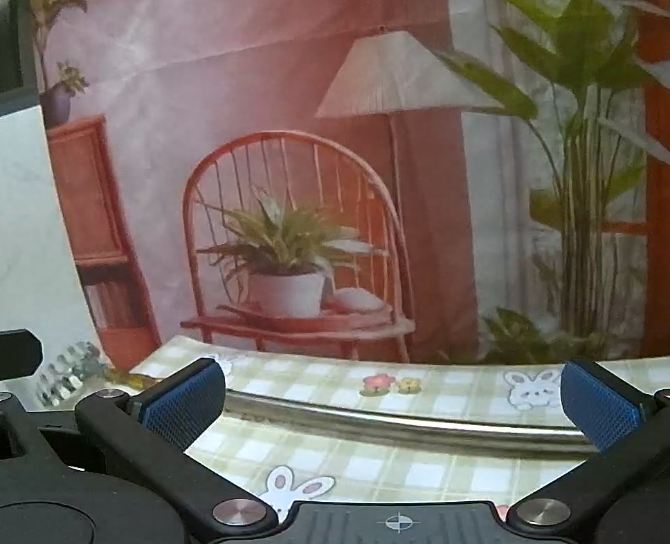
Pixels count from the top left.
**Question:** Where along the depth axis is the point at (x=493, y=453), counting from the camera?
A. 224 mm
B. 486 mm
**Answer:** B

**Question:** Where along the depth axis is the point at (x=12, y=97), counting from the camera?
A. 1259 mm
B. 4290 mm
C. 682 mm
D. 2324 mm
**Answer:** A

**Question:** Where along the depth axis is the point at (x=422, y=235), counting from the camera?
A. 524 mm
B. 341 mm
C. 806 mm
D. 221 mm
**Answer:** C

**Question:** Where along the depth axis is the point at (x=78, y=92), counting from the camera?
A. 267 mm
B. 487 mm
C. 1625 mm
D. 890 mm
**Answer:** D

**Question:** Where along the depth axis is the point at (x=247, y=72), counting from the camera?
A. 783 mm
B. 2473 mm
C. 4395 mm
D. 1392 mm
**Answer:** A

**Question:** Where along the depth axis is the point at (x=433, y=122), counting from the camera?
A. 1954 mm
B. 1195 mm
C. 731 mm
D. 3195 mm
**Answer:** C

